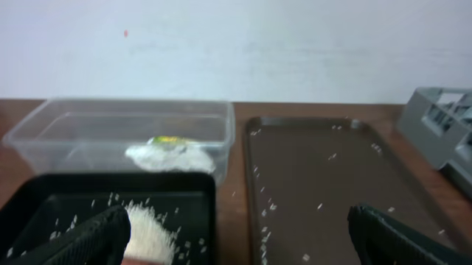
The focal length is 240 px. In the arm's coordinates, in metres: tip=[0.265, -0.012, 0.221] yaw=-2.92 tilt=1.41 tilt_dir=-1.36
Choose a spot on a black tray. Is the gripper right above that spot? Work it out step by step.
Black tray: pixel (56, 196)
Where the gripper would land: below the picture
Gap right in the picture ≈ -0.260 m
Gap up in the picture ≈ 0.180 m
Picture right, in the arm's axes = (cos(yaw), sin(yaw)) = (cos(-2.92), sin(-2.92)) = (-0.976, -0.220)
Picture up, in the arm's axes = (-sin(yaw), cos(yaw)) = (0.220, -0.976)
Move = gap right · picture right + gap up · picture up = -0.260 · (-0.976, -0.220) + 0.180 · (0.220, -0.976) = (0.293, -0.118) m
Goal = tip + move = (0.265, -0.012) + (0.293, -0.118) = (0.558, -0.130) m
Length of the move = √(0.293² + (-0.118)²) = 0.316 m
Lined up (within 0.02 m)? 0.316 ≥ 0.02, so no
